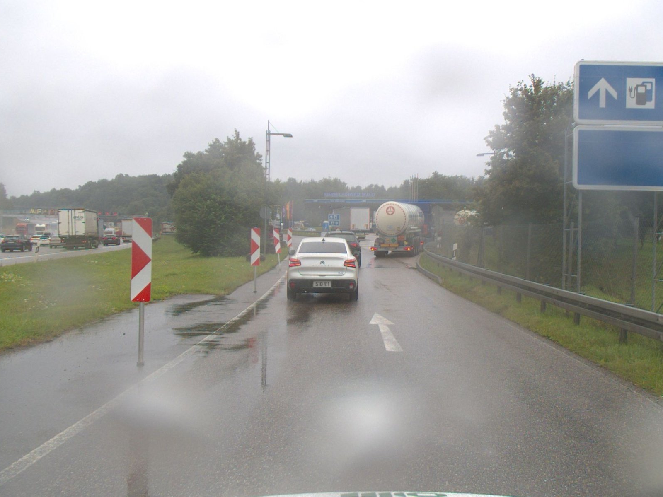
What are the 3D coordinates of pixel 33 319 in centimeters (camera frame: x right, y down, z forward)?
(-533, 122, 1222)

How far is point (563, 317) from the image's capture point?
1293cm

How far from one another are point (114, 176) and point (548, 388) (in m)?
5.56

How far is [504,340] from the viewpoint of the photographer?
33.8ft

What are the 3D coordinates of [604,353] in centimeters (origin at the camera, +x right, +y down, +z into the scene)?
(368, 135, 889)

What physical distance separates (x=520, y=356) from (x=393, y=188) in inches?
1257

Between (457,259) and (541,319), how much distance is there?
10.8 meters

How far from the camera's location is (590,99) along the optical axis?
1383cm

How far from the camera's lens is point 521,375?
7.83m

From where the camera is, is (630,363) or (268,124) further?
(268,124)

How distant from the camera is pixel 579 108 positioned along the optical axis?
45.3ft

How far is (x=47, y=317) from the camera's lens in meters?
12.7

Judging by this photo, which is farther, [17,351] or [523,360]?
[17,351]

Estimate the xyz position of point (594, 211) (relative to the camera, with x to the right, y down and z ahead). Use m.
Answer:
(12.85, -1.71, 32.15)

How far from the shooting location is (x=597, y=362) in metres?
8.57

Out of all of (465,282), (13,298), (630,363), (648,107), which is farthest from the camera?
(465,282)

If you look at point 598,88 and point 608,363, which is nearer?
point 608,363

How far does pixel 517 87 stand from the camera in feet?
46.5

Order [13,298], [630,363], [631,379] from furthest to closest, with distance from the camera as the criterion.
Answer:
[13,298] > [630,363] > [631,379]

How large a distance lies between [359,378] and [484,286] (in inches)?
472

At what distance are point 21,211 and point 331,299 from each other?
8.65m

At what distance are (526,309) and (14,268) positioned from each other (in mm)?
19986

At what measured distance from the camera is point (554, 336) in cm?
1090
